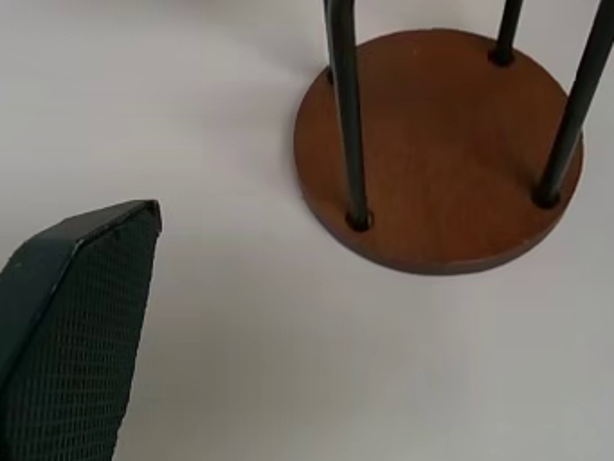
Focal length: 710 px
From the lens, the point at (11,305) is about 7.0 centimetres away.
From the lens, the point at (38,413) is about 6.7 centimetres away.
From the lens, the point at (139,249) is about 9.7 centimetres away.
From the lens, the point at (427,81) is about 27.3 centimetres away.
